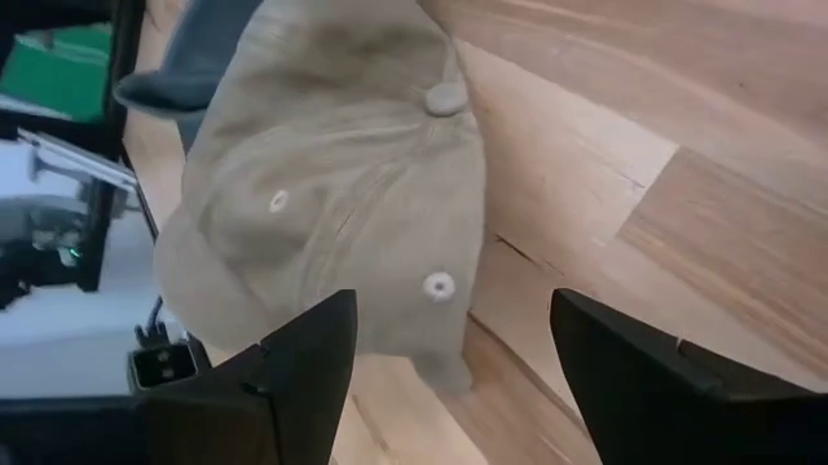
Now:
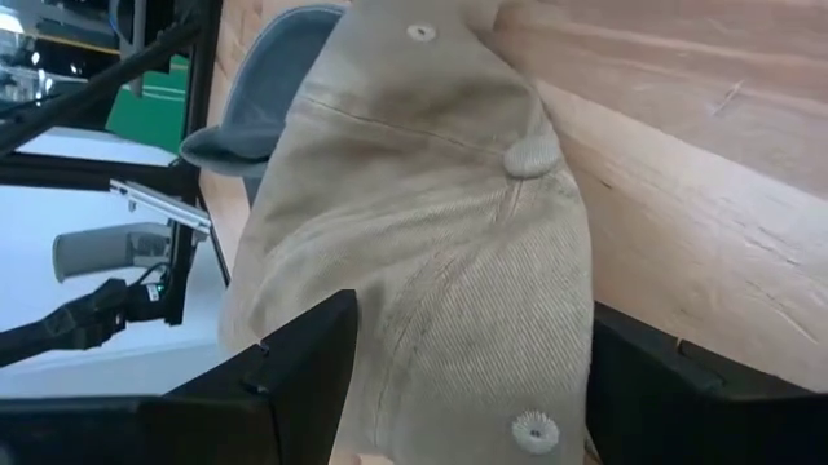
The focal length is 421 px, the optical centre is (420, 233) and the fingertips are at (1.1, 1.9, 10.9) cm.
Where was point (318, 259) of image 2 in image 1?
[266, 164]
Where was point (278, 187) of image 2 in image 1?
[227, 106]
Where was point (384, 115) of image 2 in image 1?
[325, 49]
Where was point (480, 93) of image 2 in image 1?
[407, 39]
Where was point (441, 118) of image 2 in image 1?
[374, 56]
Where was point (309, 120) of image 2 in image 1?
[259, 48]
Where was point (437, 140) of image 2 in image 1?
[370, 75]
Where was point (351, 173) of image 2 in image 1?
[293, 99]
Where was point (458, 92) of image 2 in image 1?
[389, 36]
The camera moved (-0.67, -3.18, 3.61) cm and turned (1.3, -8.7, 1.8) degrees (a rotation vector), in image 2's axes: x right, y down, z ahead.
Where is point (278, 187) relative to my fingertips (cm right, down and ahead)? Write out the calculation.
Same point in image 1: (227, 106)
Lens distortion: small
Corrected for the turn = (227, 106) rotated by (-1.3, 8.7, -1.8) degrees = (297, 128)
Shift in y = 128 - 187 = -59 px
Pixels from centre = 128 - 233 = -105 px
Depth = (focal length * move down - pixels from centre * move ahead) / shift = (421 * (-3.18) - (-105) * 3.61) / (-59) = (-1338.78 - (-379.05)) / (-59) = -959.73 / (-59) = 16.3 cm
Right of the camera = (x - centre x) * depth / focal length = (278 - 420) * 16.3 / 421 = -5.5 cm
Down from the camera = (y - centre y) * depth / focal length = (187 - 233) * 16.3 / 421 = -1.8 cm
Offset = (right, down, depth) - fingertips = (-5.5, -1.8, 16.3) - (1.1, 1.9, 10.9) = (-6.6, -3.7, 5.4) cm
Is that point where the fingertips would close? no
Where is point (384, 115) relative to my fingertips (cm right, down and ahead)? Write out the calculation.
Same point in image 1: (325, 49)
Lens distortion: small
Corrected for the turn = (325, 49) rotated by (-1.3, 8.7, -1.8) degrees = (386, 66)
Shift in y = 66 - 115 = -49 px
Pixels from centre = 66 - 233 = -167 px
Depth = (focal length * move down - pixels from centre * move ahead) / shift = (421 * (-3.18) - (-167) * 3.61) / (-49) = (-1338.78 - (-602.87)) / (-49) = -735.91 / (-49) = 15.0 cm
Right of the camera = (x - centre x) * depth / focal length = (384 - 420) * 15.0 / 421 = -1.3 cm
Down from the camera = (y - centre y) * depth / focal length = (115 - 233) * 15.0 / 421 = -4.2 cm
Offset = (right, down, depth) - fingertips = (-1.3, -4.2, 15.0) - (1.1, 1.9, 10.9) = (-2.4, -6.1, 4.1) cm
Is that point where the fingertips would close? no
